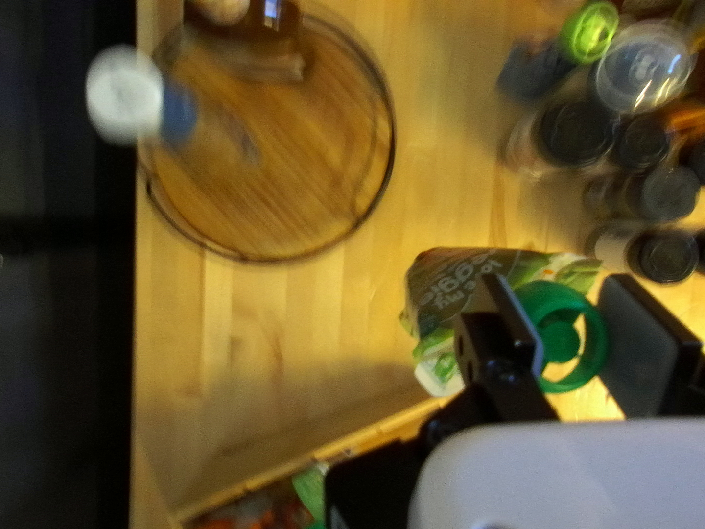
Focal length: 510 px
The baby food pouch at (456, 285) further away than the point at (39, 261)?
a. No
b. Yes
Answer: a
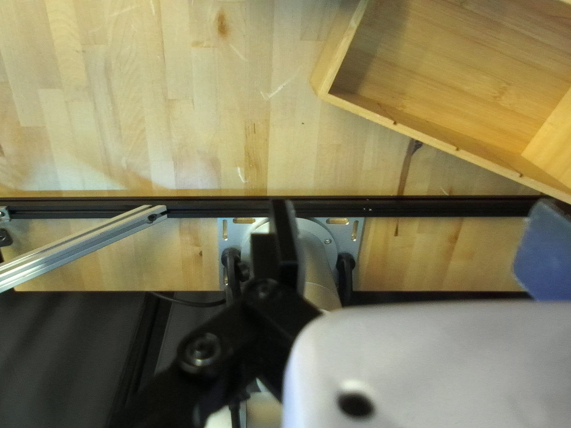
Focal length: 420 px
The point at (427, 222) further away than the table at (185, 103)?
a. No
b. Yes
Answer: b
